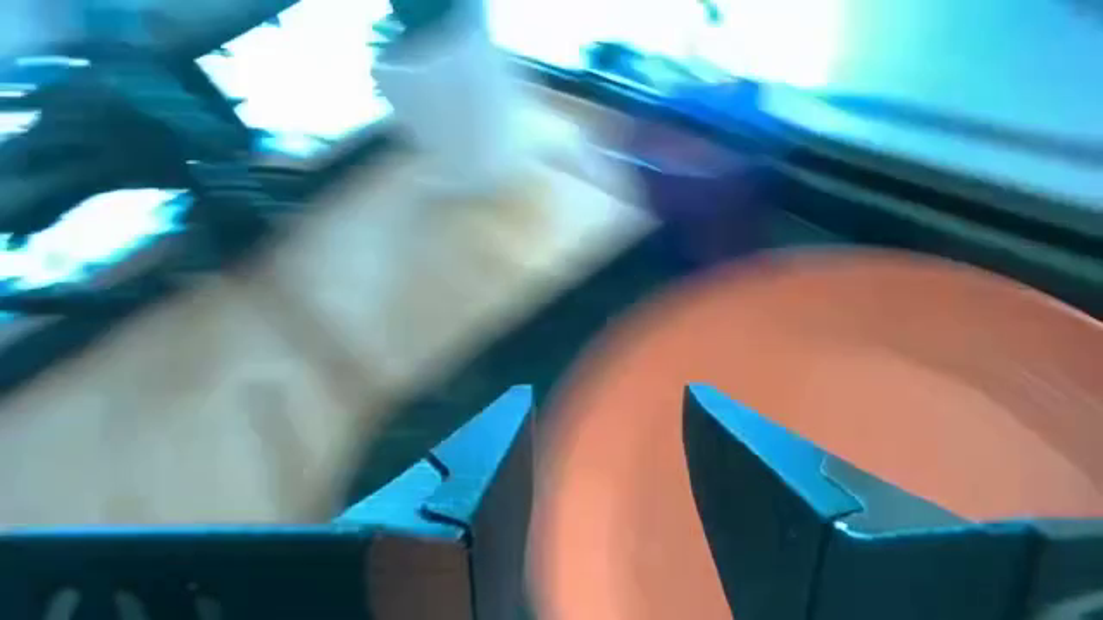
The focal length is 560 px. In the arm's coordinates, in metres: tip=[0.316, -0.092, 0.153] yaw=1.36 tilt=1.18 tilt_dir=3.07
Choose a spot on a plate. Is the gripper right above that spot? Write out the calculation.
Plate: pixel (864, 396)
Spot straight below the gripper: below the image
Error right in the image ≈ 0.085 m
Error up in the image ≈ 0.095 m
Image right, in the arm's axes = (cos(yaw), sin(yaw)) = (cos(1.36), sin(1.36)) = (0.209, 0.978)
Image up, in the arm's axes = (-sin(yaw), cos(yaw)) = (-0.978, 0.209)
Move = error right × image right + error up × image up = 0.085 × (0.209, 0.978) + 0.095 × (-0.978, 0.209) = (-0.075, 0.103) m
Goal = tip + move = (0.316, -0.092) + (-0.075, 0.103) = (0.241, 0.011) m
Distance to move = √((-0.075)² + 0.103²) = 0.127 m
Lined up (within 0.02 m)? 0.127 ≥ 0.02, so no
